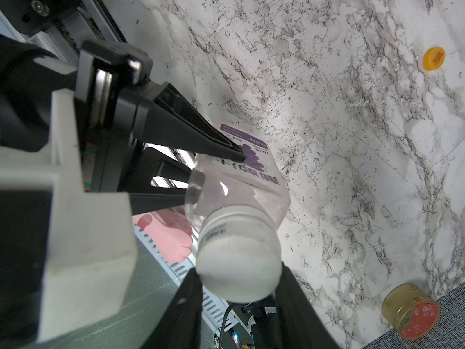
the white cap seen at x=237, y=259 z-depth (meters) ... 0.079
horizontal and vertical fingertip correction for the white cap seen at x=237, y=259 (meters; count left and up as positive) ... 0.003, 0.022
